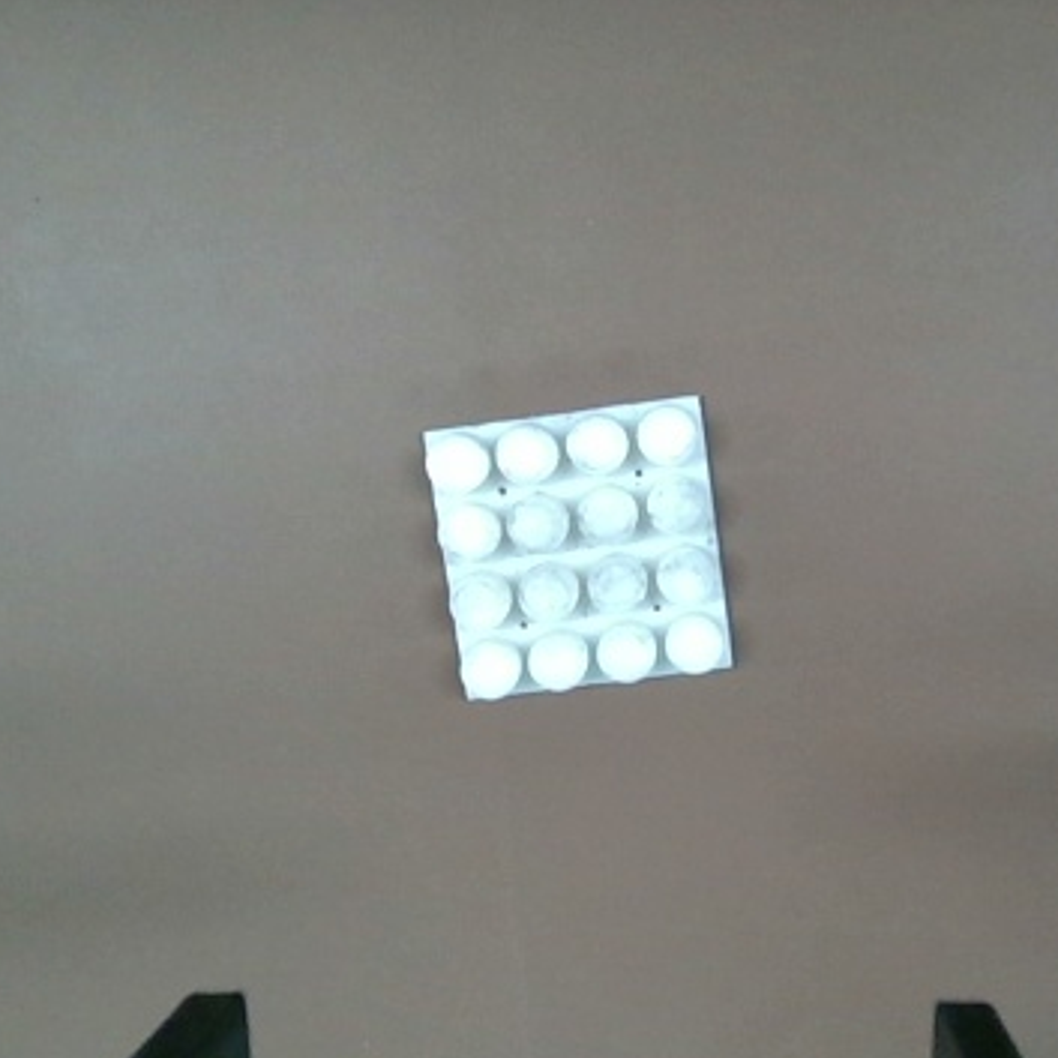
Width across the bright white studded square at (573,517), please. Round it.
About 0.12 m.
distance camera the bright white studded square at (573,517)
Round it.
About 0.53 m.
